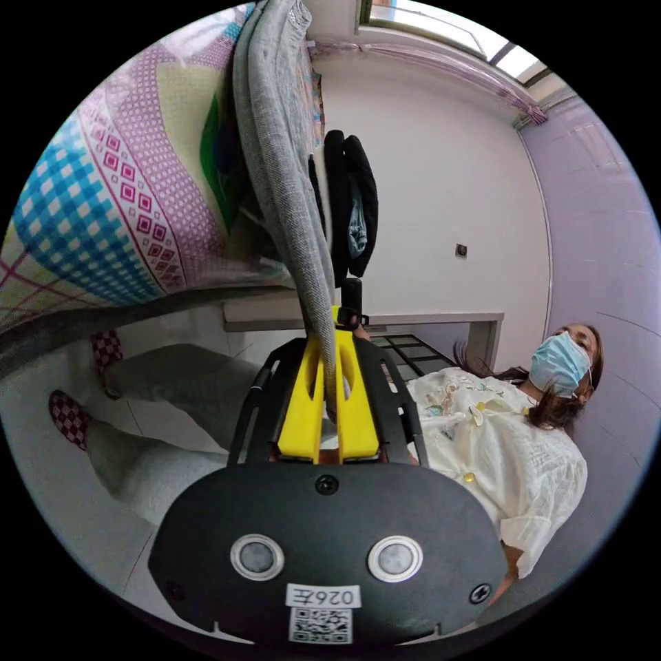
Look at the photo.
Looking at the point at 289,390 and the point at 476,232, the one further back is the point at 476,232.
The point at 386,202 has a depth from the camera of 36.2 in.
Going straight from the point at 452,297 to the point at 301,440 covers 51.1 in.
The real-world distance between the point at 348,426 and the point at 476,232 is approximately 57.3 in.
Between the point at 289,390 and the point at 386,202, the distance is 47.0 in.
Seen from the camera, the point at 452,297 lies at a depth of 42.4 in.
